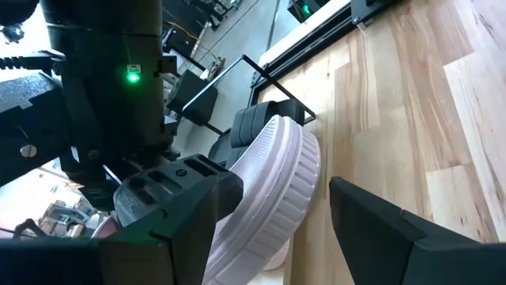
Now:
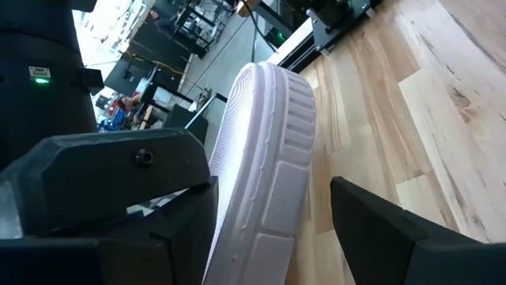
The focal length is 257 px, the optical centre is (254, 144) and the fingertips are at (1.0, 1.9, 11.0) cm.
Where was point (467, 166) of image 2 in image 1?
out of view
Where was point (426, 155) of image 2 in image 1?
[466, 146]
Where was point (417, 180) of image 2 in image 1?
[452, 171]
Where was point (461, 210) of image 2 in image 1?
[500, 207]
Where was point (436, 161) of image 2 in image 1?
[478, 153]
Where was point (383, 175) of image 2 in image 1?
[413, 161]
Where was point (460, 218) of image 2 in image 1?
[498, 214]
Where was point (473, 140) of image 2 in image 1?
out of view
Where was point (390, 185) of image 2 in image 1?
[419, 173]
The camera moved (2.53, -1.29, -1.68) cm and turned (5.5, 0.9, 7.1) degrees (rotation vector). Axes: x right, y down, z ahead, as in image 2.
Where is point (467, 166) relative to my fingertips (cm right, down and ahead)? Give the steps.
In image 1: out of view, so can't triangulate
Depth by eye: about 25.6 cm
Right of the camera: about 21.5 cm
Down from the camera: about 2.2 cm
From the fingertips = (right, down, depth) - fingertips = (21.5, 2.2, 25.6) - (1.0, 1.9, 11.0) = (20.5, 0.3, 14.6) cm
Would closing now pinch that exact spot? no
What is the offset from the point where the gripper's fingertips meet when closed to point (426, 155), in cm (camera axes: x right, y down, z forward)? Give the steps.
In image 1: (466, 146)
Lens distortion: small
With the camera's turn undone = (466, 146) rotated by (-5.5, -0.9, -7.1) degrees = (460, 145)
Shift in x = 460 - 426 = 34 px
Pixels from centre = 460 - 254 = 206 px
Depth = (focal length * move right - pixels from centre * move ahead) / shift = (257 * 2.53 - 206 * (-1.68)) / 34 = (650.21 - (-346.08)) / 34 = 996.29 / 34 = 29.3 cm
Right of the camera: about 19.8 cm
Down from the camera: about 1.2 cm
From the fingertips = (right, down, depth) - fingertips = (19.8, 1.2, 29.3) - (1.0, 1.9, 11.0) = (18.8, -0.7, 18.3) cm
Would closing now pinch that exact spot? no
